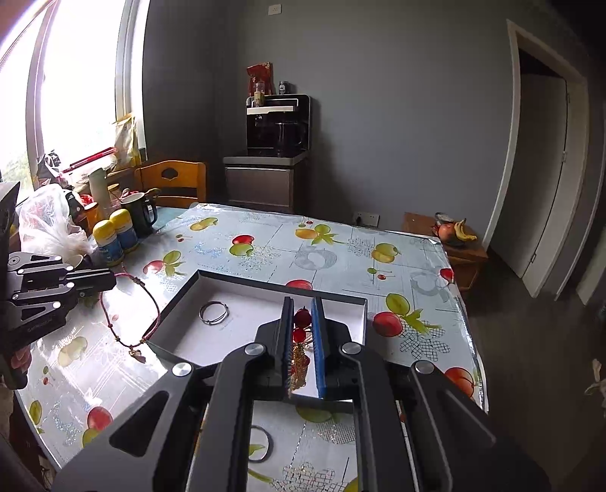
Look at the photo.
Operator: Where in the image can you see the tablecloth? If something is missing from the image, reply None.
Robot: (265, 246)
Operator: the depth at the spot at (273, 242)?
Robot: 551 mm
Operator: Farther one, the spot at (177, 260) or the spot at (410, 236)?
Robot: The spot at (410, 236)
